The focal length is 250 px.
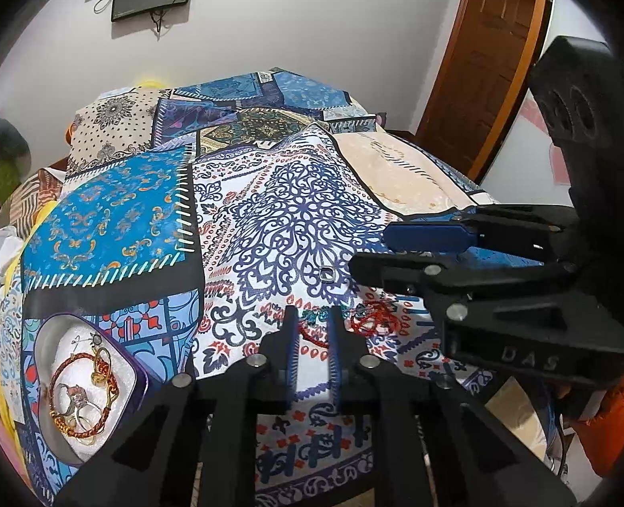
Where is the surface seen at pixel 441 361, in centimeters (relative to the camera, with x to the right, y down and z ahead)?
(6.5, 5.5, 10.3)

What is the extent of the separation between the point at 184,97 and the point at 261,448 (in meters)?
0.689

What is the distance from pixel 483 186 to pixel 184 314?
136.6 centimetres

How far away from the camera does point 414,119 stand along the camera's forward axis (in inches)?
75.10

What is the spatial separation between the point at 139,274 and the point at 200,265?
0.185 feet

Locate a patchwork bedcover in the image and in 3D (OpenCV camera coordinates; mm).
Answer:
(127, 219), at (-179, -33, 186)

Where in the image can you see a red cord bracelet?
(312, 338)

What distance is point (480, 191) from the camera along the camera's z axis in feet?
0.980

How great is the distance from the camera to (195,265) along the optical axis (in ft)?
0.581

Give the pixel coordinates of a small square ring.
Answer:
(326, 274)

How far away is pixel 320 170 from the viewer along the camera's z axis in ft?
0.668

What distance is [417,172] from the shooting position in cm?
27.5

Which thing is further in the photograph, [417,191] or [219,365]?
[417,191]

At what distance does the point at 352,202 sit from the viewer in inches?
7.70

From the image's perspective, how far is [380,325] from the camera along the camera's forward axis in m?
0.123

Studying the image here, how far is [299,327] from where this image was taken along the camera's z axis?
118 mm

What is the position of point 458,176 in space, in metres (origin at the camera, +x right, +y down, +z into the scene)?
(0.226, -0.118, 0.317)

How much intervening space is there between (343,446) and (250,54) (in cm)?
154.9

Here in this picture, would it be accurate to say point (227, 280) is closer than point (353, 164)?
Yes

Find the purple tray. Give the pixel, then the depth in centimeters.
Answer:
[143,385], 9.2 centimeters

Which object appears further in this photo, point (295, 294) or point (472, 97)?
point (472, 97)
